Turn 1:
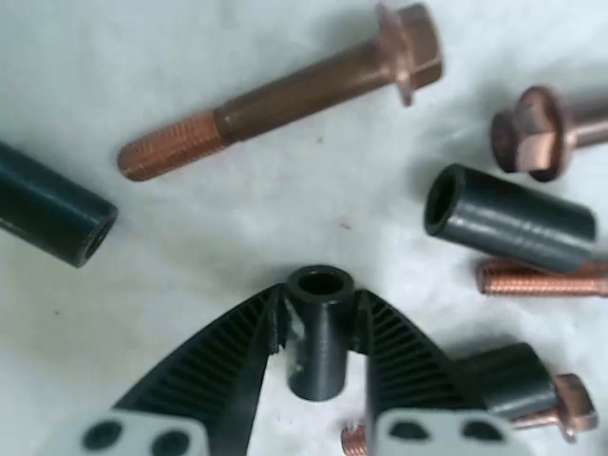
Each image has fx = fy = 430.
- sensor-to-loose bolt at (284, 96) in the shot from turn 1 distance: 3.3 inches
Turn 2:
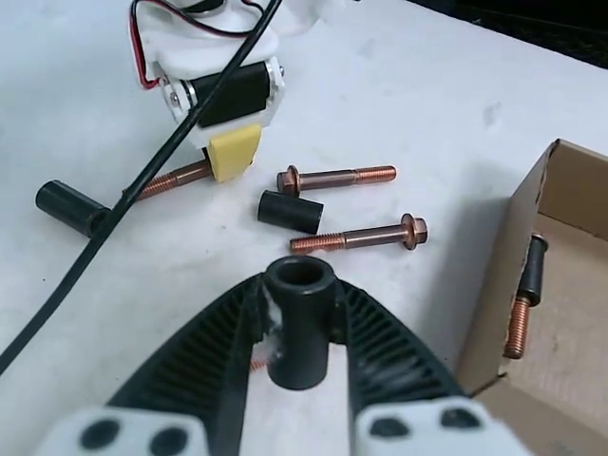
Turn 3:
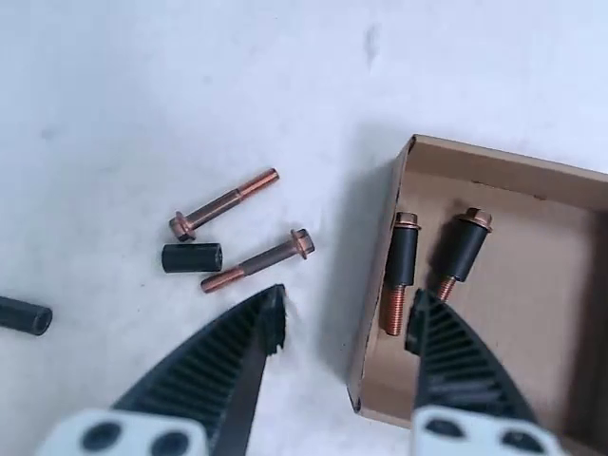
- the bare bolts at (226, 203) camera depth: 10.2 inches
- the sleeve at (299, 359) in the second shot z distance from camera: 5.1 inches
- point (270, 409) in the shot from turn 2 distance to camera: 7.1 inches
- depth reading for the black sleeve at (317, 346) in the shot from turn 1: 4.2 inches
